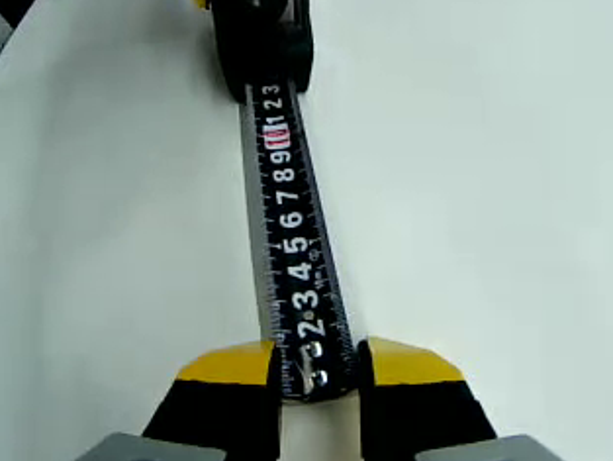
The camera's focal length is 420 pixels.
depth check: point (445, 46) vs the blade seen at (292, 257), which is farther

Point (445, 46).

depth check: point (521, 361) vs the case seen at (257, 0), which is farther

The case seen at (257, 0).

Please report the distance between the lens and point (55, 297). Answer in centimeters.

14.4 centimeters.

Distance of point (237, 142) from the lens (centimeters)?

17.9 centimeters.

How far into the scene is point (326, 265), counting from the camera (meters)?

0.139 meters.

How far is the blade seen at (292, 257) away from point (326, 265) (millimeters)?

12 millimeters.

